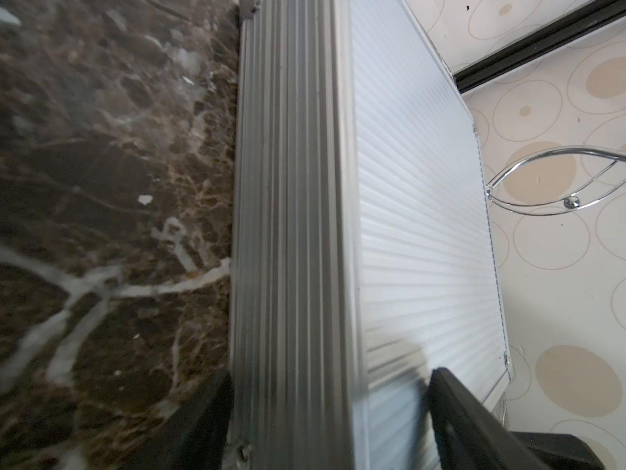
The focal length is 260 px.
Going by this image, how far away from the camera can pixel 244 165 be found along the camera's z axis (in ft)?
0.37

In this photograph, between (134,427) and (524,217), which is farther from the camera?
(524,217)

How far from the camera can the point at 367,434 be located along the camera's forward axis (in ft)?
0.20

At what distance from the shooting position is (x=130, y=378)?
0.09m

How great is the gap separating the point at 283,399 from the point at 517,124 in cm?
62.0

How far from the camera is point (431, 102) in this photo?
5.87 inches

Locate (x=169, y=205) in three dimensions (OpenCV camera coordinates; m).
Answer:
(-0.053, -0.010, 0.102)

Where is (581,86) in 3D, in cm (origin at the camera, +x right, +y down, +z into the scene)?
(45.8, -23.6, 41.8)

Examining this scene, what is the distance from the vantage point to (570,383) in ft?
1.36

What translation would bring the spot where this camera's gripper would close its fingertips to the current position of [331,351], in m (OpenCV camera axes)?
(-0.001, -0.023, -0.028)

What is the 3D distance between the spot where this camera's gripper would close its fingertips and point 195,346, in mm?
51

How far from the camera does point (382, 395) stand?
0.07 metres

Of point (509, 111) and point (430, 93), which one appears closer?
point (430, 93)

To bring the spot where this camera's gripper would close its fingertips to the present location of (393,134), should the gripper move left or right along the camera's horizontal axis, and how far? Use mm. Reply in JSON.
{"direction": "right", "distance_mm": 27}

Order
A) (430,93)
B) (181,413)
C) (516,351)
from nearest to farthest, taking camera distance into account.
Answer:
(181,413) < (430,93) < (516,351)

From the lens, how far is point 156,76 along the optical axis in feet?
0.34

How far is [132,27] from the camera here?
0.10m

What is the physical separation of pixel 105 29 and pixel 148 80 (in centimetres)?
1.8

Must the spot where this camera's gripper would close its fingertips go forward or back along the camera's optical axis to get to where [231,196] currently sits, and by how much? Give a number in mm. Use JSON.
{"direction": "forward", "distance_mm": 25}

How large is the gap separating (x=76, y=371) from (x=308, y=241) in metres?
0.07

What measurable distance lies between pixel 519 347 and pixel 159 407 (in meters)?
0.59

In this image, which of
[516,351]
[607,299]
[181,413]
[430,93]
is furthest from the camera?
[516,351]

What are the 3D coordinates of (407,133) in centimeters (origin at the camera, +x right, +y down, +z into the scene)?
(4.2, -4.2, 11.6)

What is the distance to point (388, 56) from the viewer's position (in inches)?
4.52

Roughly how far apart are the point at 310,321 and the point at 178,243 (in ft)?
0.20

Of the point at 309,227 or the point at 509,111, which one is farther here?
the point at 509,111

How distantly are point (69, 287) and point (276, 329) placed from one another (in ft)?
0.20
